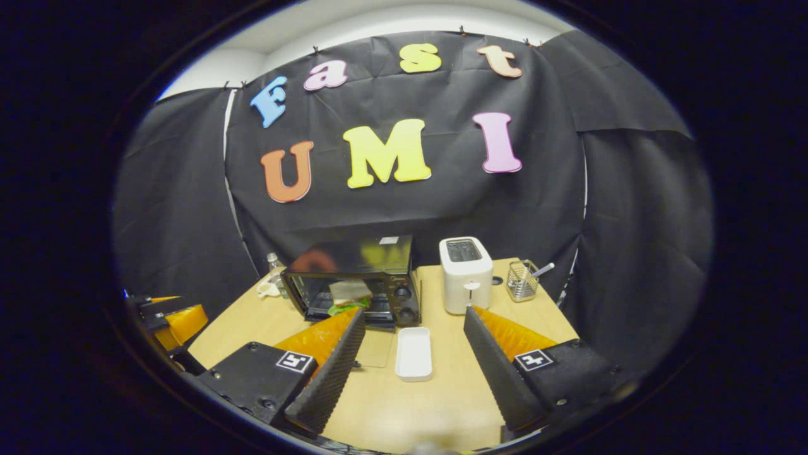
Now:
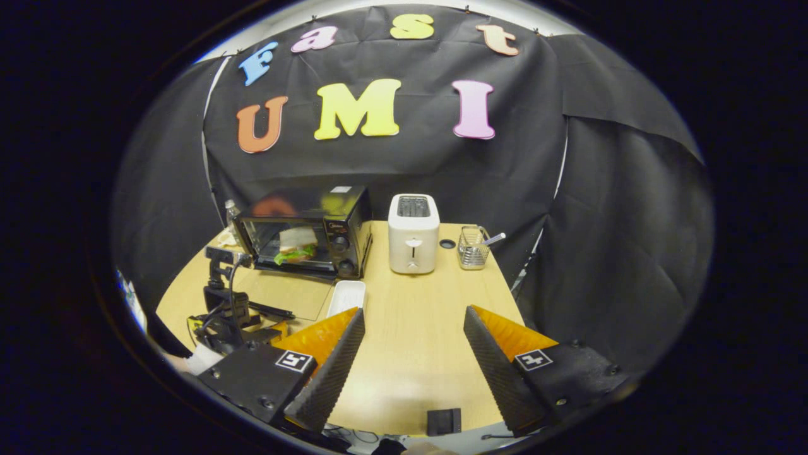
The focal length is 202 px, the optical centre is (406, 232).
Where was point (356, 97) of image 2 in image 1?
[383, 141]
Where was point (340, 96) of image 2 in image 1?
[367, 140]
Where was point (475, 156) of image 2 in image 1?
[506, 189]
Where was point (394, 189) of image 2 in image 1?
[436, 233]
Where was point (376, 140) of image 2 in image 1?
[410, 185]
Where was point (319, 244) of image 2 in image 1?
[373, 295]
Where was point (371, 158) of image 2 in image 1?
[408, 204]
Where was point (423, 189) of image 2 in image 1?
[463, 230]
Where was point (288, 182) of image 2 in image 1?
[325, 231]
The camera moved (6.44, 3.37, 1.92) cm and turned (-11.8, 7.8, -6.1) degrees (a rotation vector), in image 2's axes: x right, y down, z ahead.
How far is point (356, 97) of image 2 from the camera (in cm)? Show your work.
Same point in image 1: (383, 141)
Lens distortion: too large to triangulate
Estimated depth ≈ 63.5 cm
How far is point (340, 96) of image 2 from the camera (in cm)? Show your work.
Same point in image 1: (367, 140)
Lens distortion: too large to triangulate
Estimated depth ≈ 62.4 cm
